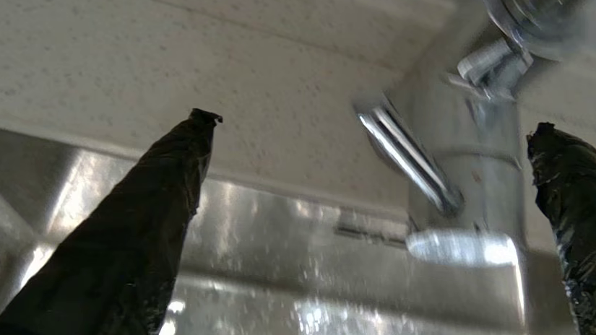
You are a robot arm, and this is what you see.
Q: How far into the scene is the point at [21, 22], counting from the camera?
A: About 8.9 inches from the camera.
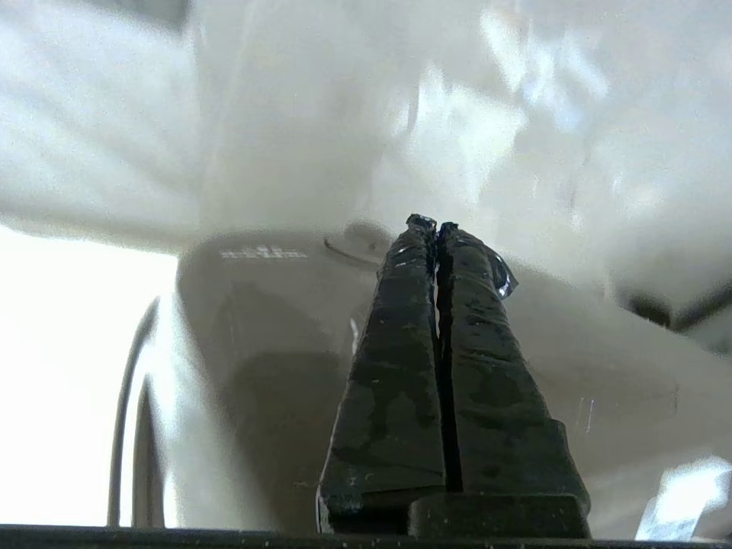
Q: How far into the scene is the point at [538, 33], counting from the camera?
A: About 15.3 inches from the camera.
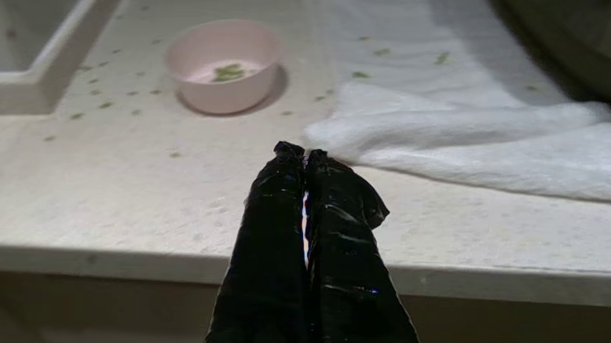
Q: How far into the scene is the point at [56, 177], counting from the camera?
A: About 17.8 inches from the camera.
